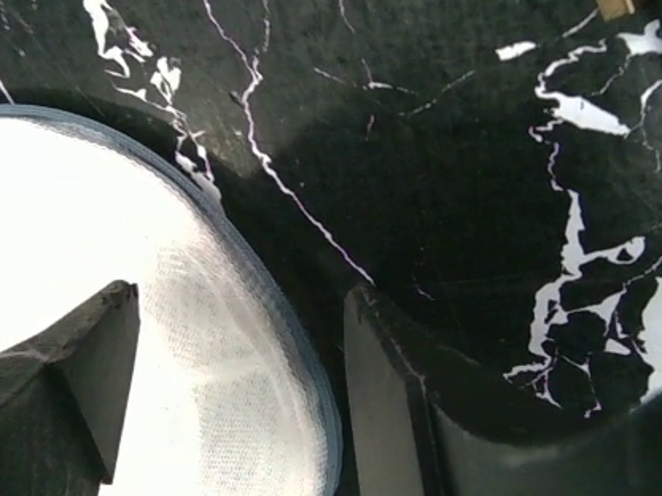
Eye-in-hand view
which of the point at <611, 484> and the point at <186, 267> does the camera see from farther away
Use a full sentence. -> Between the point at <186, 267> and the point at <611, 484>, the one that lies farther from the camera is the point at <186, 267>.
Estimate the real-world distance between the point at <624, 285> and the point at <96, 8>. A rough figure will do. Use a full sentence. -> The real-world distance between the point at <624, 285> and the point at <96, 8> is approximately 12 centimeters.
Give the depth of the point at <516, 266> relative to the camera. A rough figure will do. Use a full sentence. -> Judging by eye, the point at <516, 266> is 14 centimeters from the camera.
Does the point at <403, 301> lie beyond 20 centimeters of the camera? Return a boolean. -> False
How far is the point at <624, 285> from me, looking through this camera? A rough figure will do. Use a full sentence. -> From the lens, the point at <624, 285> is about 13 centimeters away.
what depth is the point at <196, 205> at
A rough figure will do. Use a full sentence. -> The point at <196, 205> lies at roughly 15 centimeters from the camera.
